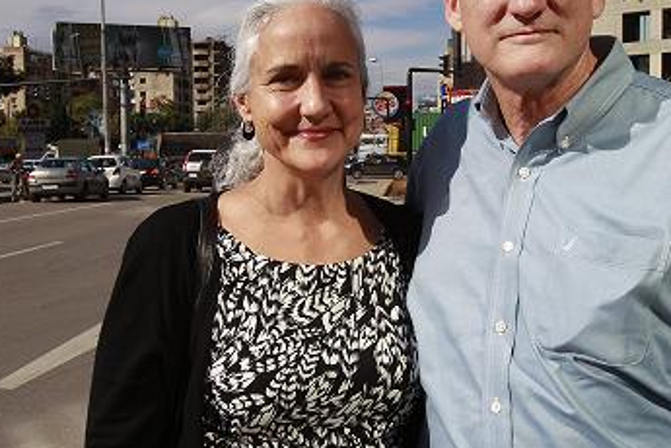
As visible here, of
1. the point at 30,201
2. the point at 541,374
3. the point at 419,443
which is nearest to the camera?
the point at 541,374

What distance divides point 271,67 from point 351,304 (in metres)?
0.51

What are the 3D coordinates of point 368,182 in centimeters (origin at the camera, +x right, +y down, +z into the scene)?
(153, -195, 4378)

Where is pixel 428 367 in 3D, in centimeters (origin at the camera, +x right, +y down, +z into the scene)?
(18, 28, 181)

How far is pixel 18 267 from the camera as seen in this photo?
13.0m

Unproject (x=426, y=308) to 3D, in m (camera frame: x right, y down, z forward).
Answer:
(0.18, 0.17, 1.84)

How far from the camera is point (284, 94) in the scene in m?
1.93

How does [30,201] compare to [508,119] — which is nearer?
[508,119]

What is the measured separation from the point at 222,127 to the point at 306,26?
0.44m

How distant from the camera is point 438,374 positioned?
5.86ft

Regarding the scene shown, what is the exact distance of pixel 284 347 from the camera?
1.83m

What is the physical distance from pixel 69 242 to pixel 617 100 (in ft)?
51.3

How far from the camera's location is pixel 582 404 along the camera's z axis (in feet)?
5.28

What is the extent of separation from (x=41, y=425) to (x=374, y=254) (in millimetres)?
4330

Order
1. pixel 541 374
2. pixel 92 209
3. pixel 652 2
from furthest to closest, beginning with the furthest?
pixel 652 2 → pixel 92 209 → pixel 541 374

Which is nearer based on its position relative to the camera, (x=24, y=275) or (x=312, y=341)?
(x=312, y=341)

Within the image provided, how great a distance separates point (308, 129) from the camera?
76.4 inches

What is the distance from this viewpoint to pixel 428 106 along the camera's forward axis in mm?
78463

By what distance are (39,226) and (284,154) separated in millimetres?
19054

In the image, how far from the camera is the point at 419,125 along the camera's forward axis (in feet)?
171

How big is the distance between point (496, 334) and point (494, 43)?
0.54 metres

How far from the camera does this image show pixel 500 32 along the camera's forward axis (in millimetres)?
1764

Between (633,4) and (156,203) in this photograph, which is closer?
(156,203)
